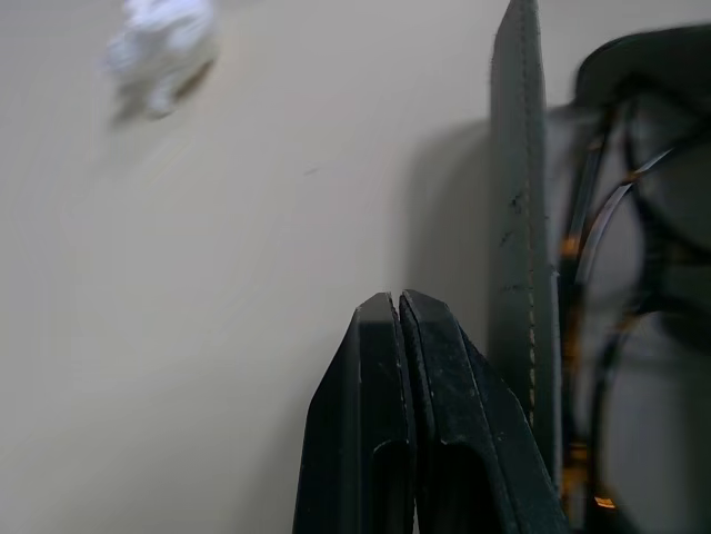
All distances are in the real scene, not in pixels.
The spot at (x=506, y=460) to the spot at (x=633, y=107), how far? 4.9 inches
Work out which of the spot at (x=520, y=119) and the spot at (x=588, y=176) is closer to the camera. the spot at (x=520, y=119)
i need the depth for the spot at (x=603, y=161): 5.1 inches
